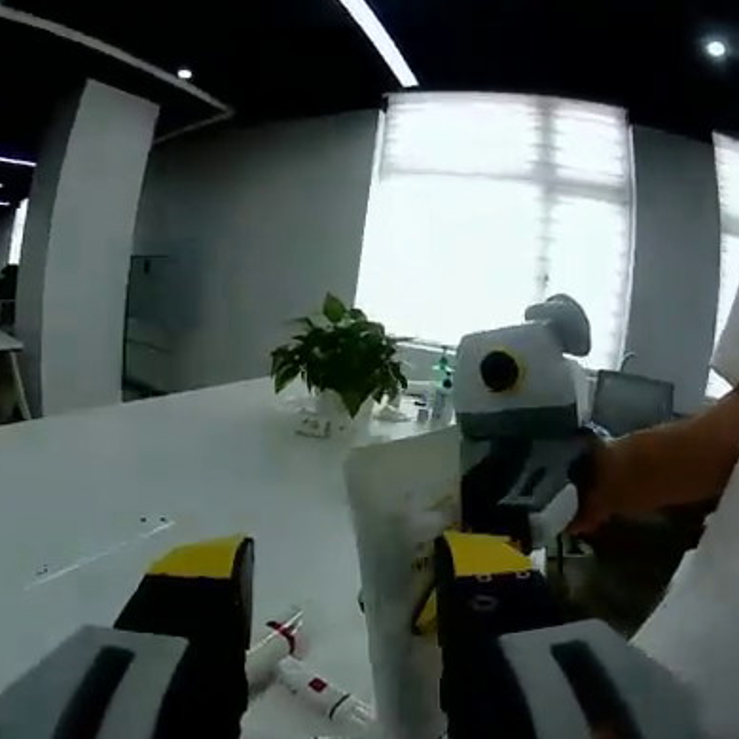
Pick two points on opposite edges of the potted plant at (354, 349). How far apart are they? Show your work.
Physical span ≈ 26.9 cm
Opposite edges: (314, 395), (378, 322)
Span in pixels = sqrt((378 - 314)^2 + (395 - 322)^2) = 97 px
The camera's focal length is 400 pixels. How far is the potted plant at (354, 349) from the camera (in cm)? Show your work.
Distance from the camera = focal length * physical span / span in pixels = 400 * 26.9 / 97 = 110.9 cm
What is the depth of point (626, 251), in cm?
184.7
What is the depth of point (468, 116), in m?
2.174
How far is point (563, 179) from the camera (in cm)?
197.1
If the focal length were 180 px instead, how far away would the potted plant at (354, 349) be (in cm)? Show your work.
Distance from the camera = focal length * physical span / span in pixels = 180 * 26.9 / 97 = 49.9 cm
